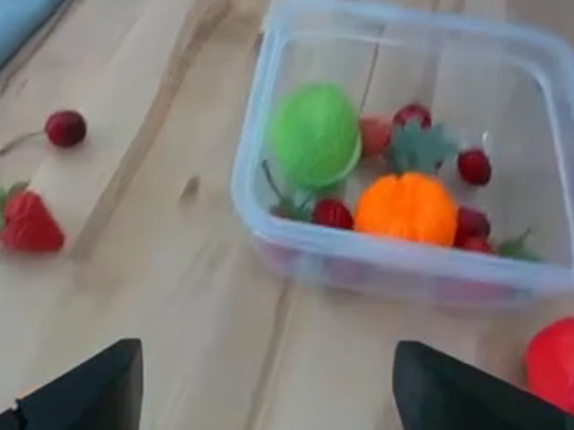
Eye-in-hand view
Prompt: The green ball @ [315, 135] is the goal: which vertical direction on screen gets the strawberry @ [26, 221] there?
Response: up

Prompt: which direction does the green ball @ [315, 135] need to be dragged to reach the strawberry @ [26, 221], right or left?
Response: left

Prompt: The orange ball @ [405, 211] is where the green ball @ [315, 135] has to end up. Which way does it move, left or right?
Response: right

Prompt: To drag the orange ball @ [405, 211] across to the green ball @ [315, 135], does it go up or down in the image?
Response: up

